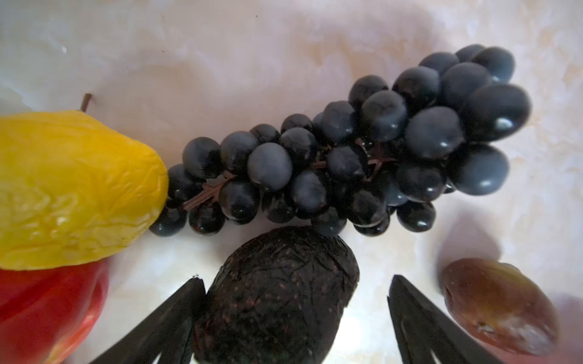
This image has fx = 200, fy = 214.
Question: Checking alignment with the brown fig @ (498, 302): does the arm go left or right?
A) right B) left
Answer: A)

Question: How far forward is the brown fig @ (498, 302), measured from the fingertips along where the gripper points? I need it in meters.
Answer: 0.008 m.

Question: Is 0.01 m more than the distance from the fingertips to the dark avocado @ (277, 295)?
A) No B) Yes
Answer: A)

